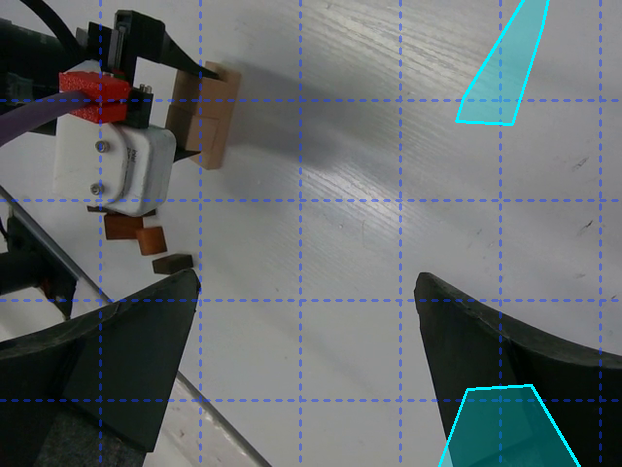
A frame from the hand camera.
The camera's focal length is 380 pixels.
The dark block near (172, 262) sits 28.3 cm from the gripper's fingertips.
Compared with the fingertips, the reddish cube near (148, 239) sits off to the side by 18.6 cm left.
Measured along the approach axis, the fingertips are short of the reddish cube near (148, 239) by 18.2 cm.
